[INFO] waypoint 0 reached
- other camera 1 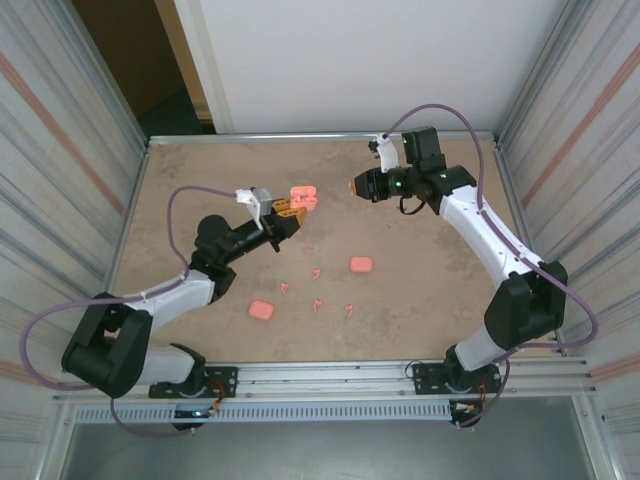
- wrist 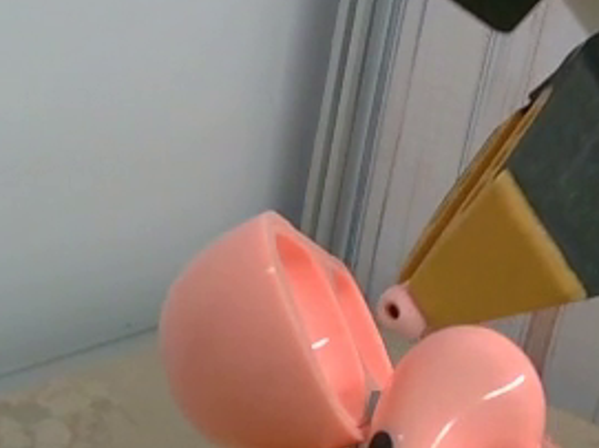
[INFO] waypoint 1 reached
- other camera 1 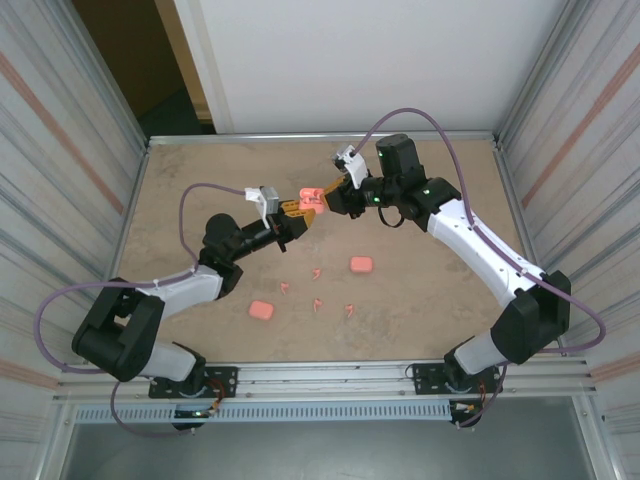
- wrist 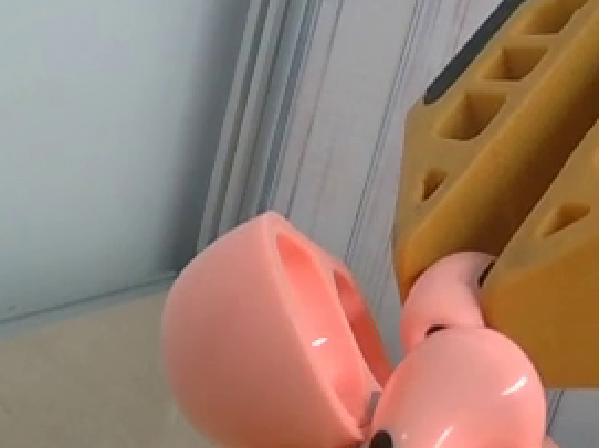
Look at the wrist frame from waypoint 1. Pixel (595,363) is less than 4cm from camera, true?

no

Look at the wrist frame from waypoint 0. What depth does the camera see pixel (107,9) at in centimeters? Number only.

70.9

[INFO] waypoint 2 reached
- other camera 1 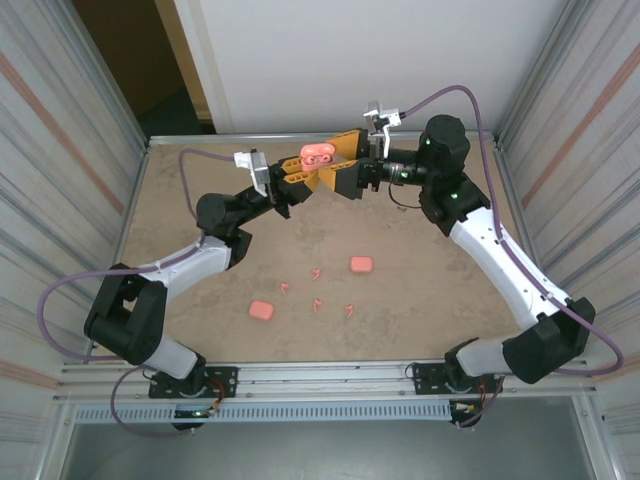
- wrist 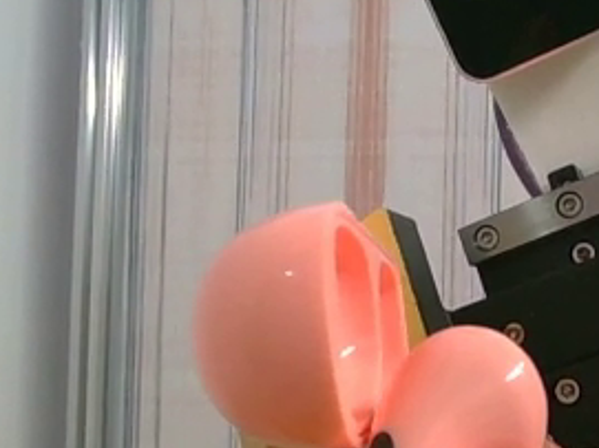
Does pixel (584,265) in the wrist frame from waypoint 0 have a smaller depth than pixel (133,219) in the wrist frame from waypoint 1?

yes

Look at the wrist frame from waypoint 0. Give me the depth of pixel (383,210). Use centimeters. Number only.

87.8

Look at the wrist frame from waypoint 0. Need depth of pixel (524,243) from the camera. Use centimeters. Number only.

19.4

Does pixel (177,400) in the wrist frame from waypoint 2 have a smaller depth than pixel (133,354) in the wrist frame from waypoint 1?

no

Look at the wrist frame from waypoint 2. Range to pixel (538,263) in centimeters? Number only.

18.7

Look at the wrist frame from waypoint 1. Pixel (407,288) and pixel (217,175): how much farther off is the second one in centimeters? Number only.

76.9

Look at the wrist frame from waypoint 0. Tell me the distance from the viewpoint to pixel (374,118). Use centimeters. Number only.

86.7

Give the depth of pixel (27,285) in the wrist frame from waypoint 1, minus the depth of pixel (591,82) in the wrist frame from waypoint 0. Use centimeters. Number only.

61.3

